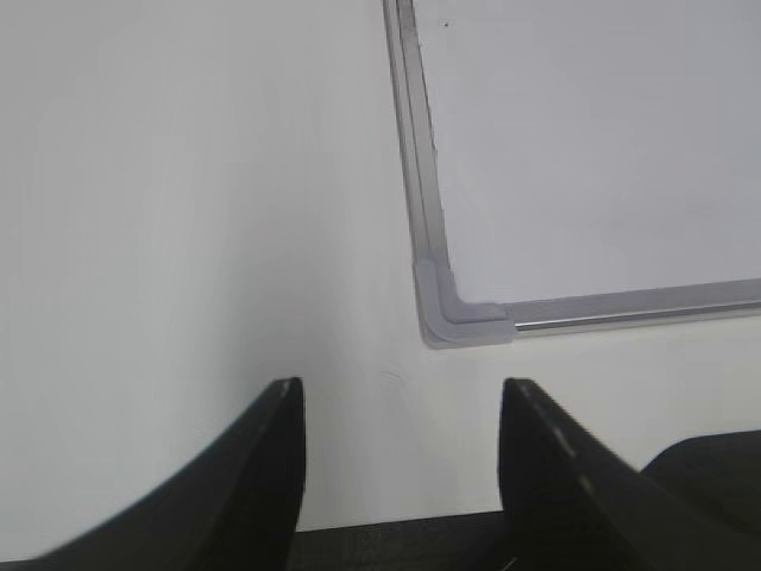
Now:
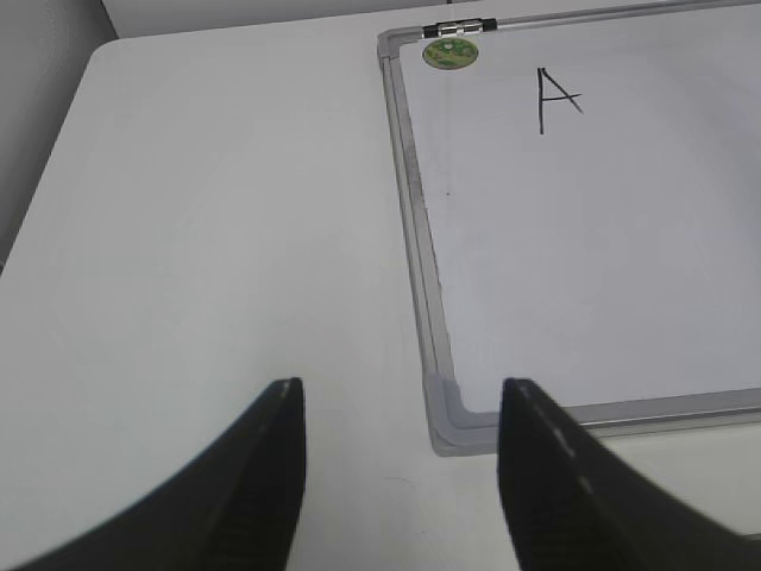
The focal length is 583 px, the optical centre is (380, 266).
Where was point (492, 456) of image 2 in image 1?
[487, 348]
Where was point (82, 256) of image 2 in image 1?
[0, 105]
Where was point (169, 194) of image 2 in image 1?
[97, 20]
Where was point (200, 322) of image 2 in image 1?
[152, 193]
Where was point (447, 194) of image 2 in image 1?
[445, 24]
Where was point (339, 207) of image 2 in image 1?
[311, 41]
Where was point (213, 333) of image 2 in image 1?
[168, 206]
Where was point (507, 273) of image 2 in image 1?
[514, 132]
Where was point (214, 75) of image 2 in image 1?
out of view
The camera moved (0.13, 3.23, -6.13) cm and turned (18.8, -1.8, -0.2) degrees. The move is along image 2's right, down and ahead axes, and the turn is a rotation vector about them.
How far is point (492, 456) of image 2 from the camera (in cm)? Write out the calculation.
Match in image 1: (487, 348)
Lens distortion: small
Without the rotation = (487, 348) rotated by (-18.8, 1.8, 0.2) degrees = (518, 562)
Disparity in y = 562 - 456 = 106 px
Pixels from centre = 562 - 266 = 296 px
Depth = (focal length × move down - pixels from centre × move ahead) / disparity = (583 × 3.23 - 296 × (-6.13)) / 106 = (1883.09 - (-1814.48)) / 106 = 3697.57 / 106 = 34.9 cm
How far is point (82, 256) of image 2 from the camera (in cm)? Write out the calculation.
Match in image 1: (0, 105)
Lens distortion: small
Without the rotation = (0, 105) rotated by (-18.8, 1.8, 0.2) degrees = (38, 300)
Disparity in x = 38 - 82 = -44 px
Pixels from centre = 38 - 380 = -342 px
Depth = (focal length × move right - pixels from centre × move ahead) / disparity = (583 × 0.13 - (-342) × (-6.13)) / (-44) = (75.79 - 2096.46) / (-44) = -2020.67 / (-44) = 45.9 cm
